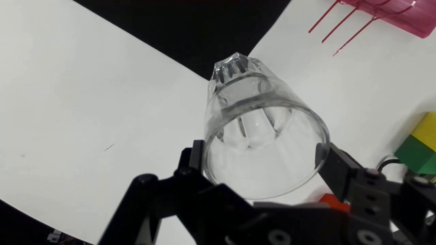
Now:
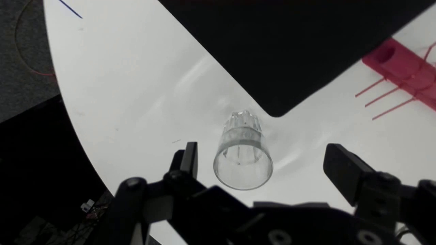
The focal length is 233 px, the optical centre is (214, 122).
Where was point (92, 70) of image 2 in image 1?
out of view
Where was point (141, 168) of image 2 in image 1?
[80, 190]
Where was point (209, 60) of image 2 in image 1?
[110, 28]
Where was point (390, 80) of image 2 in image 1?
[345, 2]
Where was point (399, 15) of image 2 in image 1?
out of view
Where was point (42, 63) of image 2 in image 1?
out of view
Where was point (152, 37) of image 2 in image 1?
[8, 12]
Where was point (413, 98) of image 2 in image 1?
[373, 18]
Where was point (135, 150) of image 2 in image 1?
[62, 173]
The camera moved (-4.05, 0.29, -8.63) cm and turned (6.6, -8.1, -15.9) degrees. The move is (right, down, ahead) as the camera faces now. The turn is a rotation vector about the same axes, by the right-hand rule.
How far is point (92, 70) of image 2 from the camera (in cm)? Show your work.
In image 1: out of view, so can't triangulate
Depth ≈ 39.1 cm
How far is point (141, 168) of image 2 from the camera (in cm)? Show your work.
In image 1: (80, 190)
Lens distortion: small
With the camera's turn undone = (80, 190) rotated by (-6.6, 8.1, 15.9) degrees = (101, 180)
Disparity in x = 101 - 141 = -40 px
Pixels from centre = 101 - 214 = -113 px
Depth = (focal length · move right - pixels from centre · move ahead) / disparity = (233 · (-4.05) - (-113) · (-8.63)) / (-40) = (-943.65 - 975.19) / (-40) = -1918.84 / (-40) = 48.0 cm
